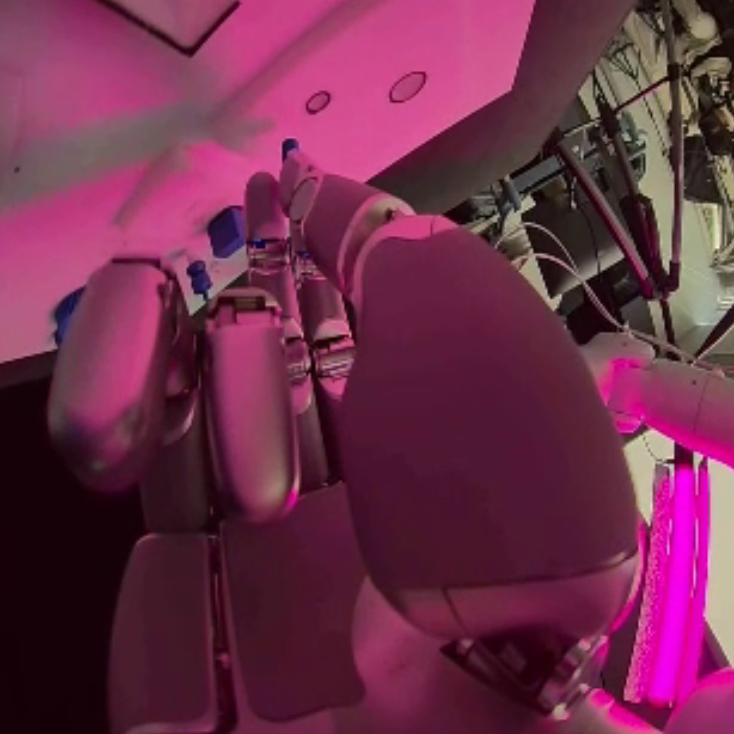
Prompt: Give me the range from the camera to the spot at column 563, row 8. A rough figure will do. Tell me briefly.
Response: The z-distance from the camera to the spot at column 563, row 8 is 12 centimetres.

Prompt: Give me the range from the camera to the spot at column 570, row 240. A rough figure will do. Tell me briefly.
Response: The z-distance from the camera to the spot at column 570, row 240 is 125 centimetres.

Prompt: Give me the range from the camera to the spot at column 457, row 144. A rough figure will do. Tell me briefly.
Response: The z-distance from the camera to the spot at column 457, row 144 is 28 centimetres.

Prompt: Give me the range from the camera to the spot at column 235, row 130. A rough figure will do. Tell me briefly.
Response: The z-distance from the camera to the spot at column 235, row 130 is 12 centimetres.

Prompt: Give me the range from the camera to the spot at column 347, row 166. A rough figure will do. Tell me briefly.
Response: The z-distance from the camera to the spot at column 347, row 166 is 20 centimetres.

